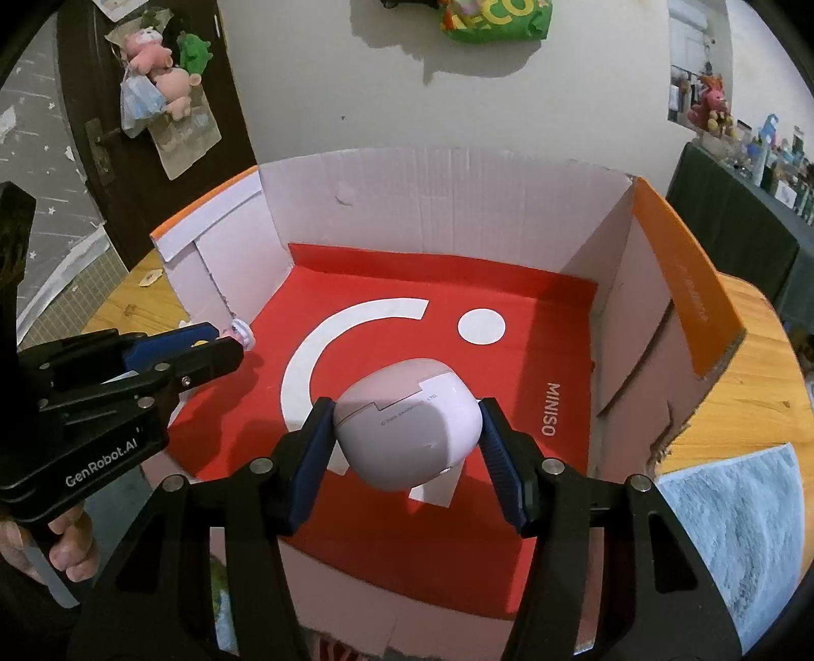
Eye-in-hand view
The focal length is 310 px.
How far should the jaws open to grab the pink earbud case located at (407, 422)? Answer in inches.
Around 1.9 in, I'd say.

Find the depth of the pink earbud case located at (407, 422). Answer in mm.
It's roughly 95 mm from the lens.

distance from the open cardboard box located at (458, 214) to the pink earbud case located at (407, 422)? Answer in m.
The distance is about 0.140 m.

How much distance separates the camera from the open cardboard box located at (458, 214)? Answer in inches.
About 7.4 in.

